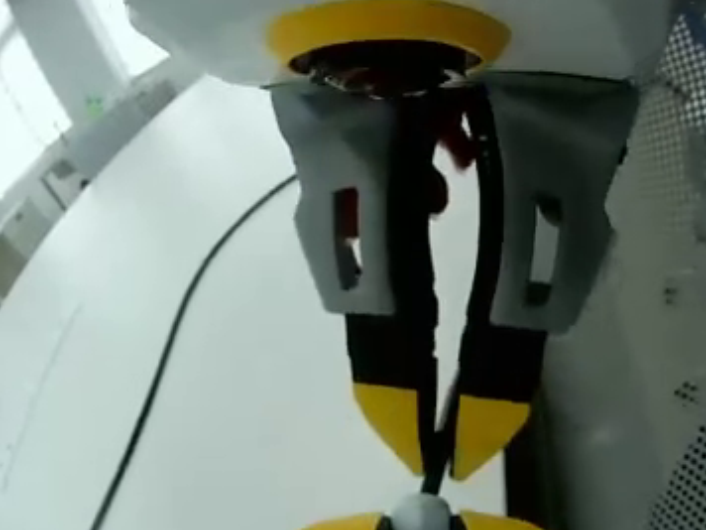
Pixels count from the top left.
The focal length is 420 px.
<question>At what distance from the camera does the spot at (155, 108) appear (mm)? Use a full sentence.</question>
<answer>The depth of the spot at (155, 108) is 2194mm.</answer>
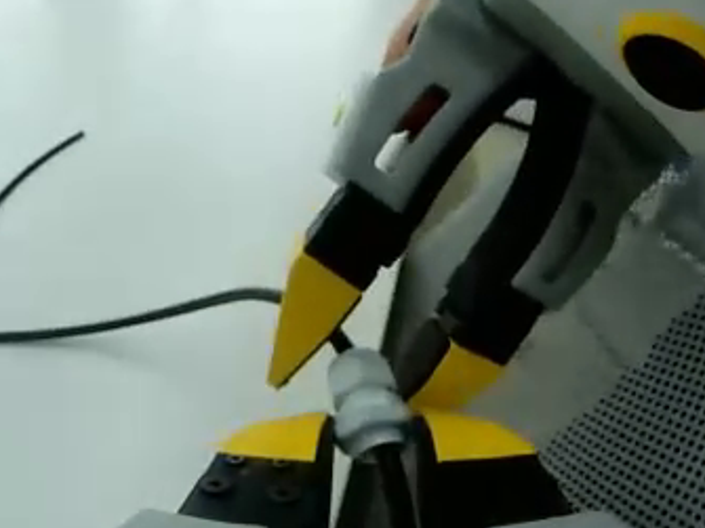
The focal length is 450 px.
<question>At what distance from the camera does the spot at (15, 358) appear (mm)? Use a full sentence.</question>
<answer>The depth of the spot at (15, 358) is 207mm.</answer>
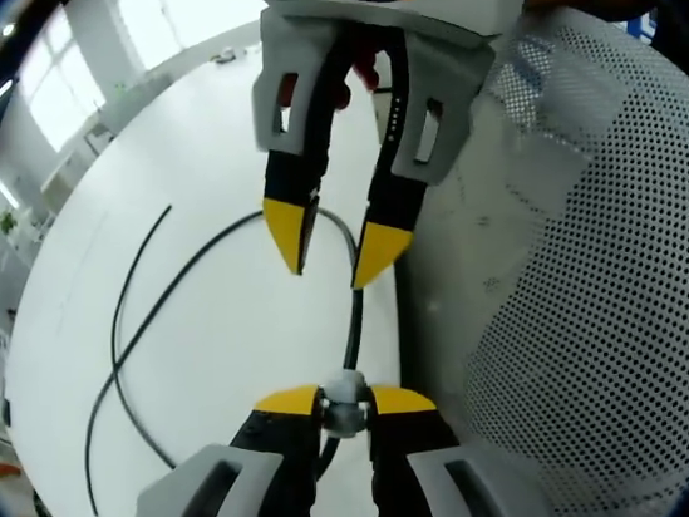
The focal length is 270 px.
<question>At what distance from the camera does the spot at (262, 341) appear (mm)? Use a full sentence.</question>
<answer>The depth of the spot at (262, 341) is 206mm.</answer>
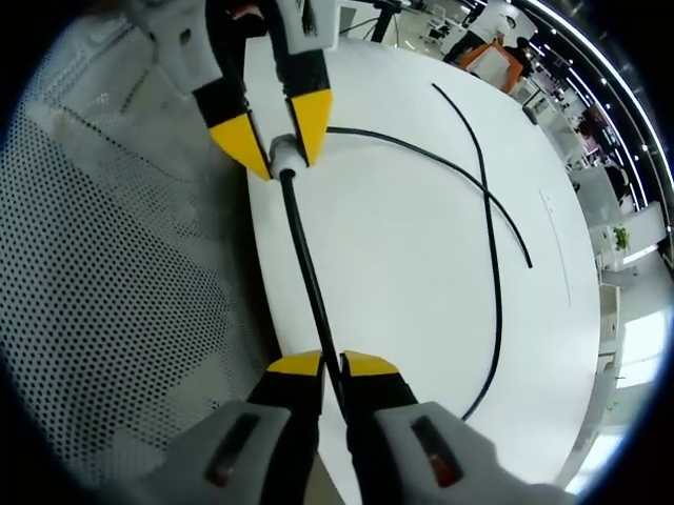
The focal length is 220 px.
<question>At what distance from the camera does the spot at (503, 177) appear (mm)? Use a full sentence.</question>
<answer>The depth of the spot at (503, 177) is 283mm.</answer>
